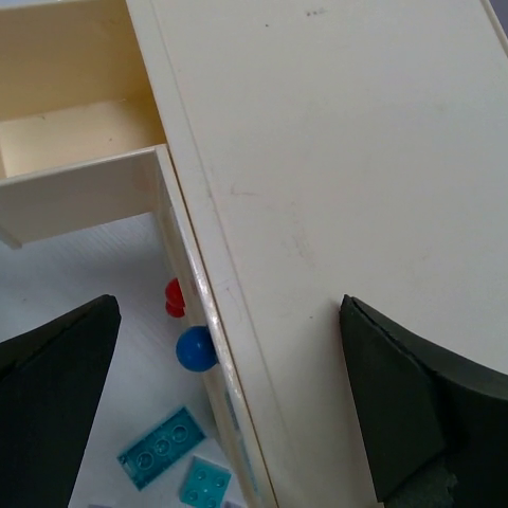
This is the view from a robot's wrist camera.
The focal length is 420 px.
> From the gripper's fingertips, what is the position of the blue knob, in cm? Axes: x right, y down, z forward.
(-1.4, 1.9, 1.8)
